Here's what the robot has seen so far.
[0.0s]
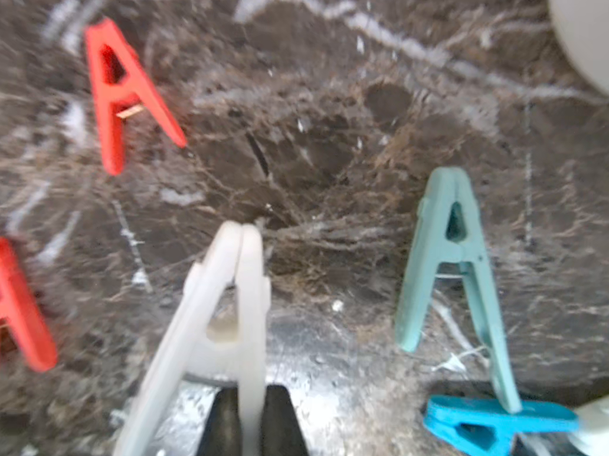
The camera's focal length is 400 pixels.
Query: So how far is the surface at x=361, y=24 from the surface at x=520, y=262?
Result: Approximately 0.10 m.
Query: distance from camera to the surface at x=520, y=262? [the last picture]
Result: Roughly 0.16 m from the viewpoint.
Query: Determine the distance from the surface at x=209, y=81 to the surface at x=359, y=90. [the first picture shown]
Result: approx 0.05 m
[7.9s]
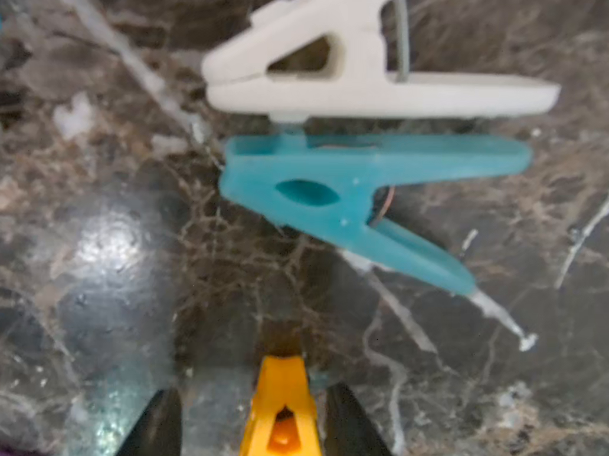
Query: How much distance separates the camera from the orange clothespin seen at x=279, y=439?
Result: It's 0.10 m away.
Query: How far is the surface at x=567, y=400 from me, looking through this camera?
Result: It's about 0.12 m away.
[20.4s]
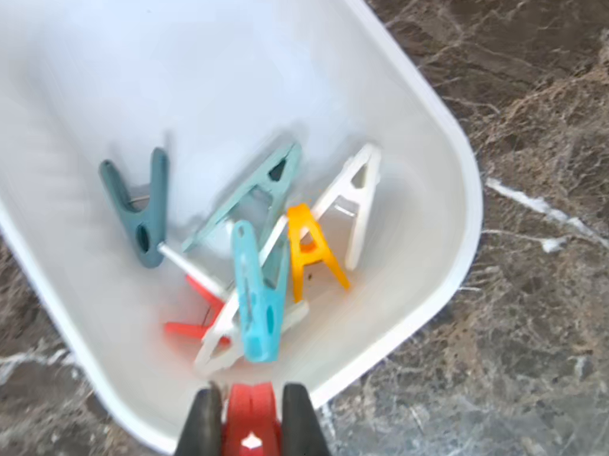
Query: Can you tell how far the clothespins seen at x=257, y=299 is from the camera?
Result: I'd estimate 0.17 m.
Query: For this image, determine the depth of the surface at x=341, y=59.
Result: It's roughly 0.19 m from the lens.
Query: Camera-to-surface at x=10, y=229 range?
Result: I'd estimate 0.14 m.
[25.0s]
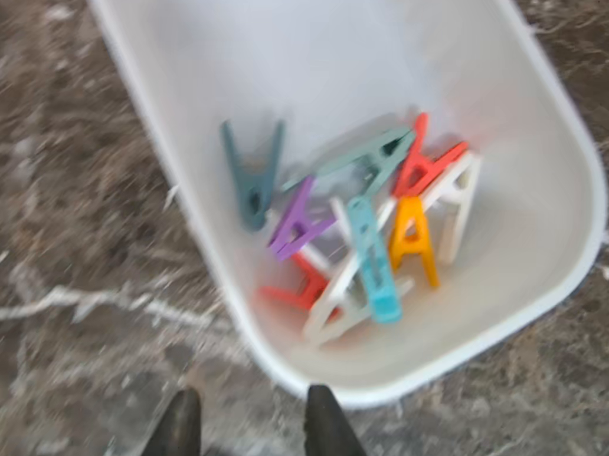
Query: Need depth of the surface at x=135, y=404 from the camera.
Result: Around 0.22 m.
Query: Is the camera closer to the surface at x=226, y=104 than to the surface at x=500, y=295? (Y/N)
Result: N
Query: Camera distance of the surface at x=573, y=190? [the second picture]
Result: I'd estimate 0.09 m.
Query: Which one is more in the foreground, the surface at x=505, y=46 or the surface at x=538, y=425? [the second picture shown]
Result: The surface at x=505, y=46 sits closer.
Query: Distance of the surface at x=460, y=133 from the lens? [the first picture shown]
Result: Around 0.15 m.
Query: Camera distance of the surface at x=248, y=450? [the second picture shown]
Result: Approximately 0.10 m.
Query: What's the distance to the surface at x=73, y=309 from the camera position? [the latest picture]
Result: It's 0.21 m away.
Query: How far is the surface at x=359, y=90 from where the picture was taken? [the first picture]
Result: Maybe 0.14 m.
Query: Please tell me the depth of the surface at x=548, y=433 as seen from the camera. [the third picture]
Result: Approximately 0.22 m.
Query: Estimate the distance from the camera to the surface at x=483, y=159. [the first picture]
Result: The surface at x=483, y=159 sits about 0.15 m away.
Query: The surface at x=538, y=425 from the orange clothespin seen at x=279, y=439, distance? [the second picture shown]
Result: Just about 0.08 m.
